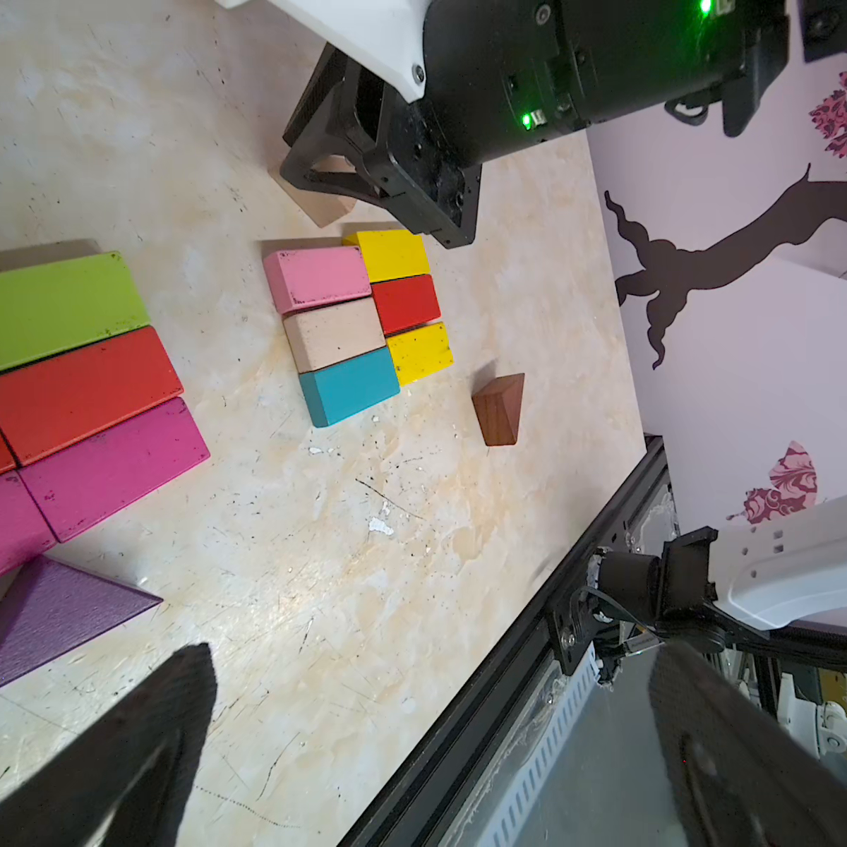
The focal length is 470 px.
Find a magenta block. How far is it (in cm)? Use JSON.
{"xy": [99, 474], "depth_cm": 17.9}
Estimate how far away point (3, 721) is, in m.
0.164
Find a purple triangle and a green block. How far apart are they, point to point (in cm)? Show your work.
Purple triangle: pixel (62, 604), depth ≈ 15.6 cm
Green block: pixel (15, 315), depth ≈ 16.5 cm
Offset in the image plane ≈ 9.4 cm
Depth offset = 16.5 - 15.6 = 0.9 cm
Total distance = √(offset in the image plane² + depth offset²) = √(9.4² + 0.9²) = 9.4 cm
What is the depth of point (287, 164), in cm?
24.3
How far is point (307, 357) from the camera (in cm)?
25.6
